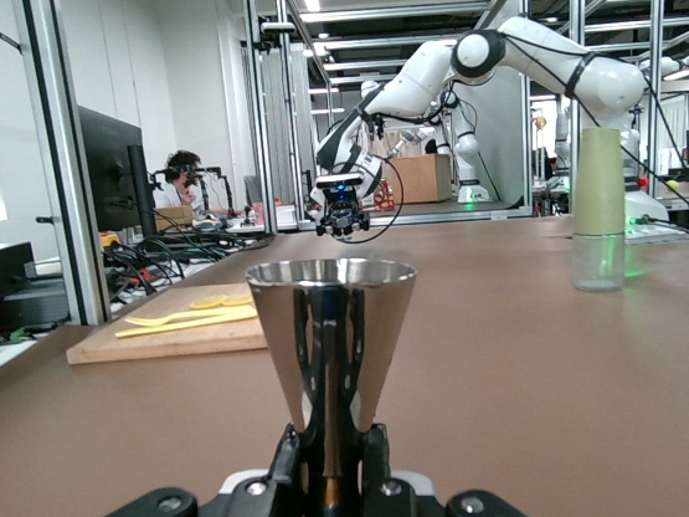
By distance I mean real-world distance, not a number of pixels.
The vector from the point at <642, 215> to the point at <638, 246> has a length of 9.2 cm.
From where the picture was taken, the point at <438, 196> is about 324.7 cm away.
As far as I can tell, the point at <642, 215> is 107.1 cm from the camera.
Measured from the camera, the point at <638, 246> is 102.6 cm away.
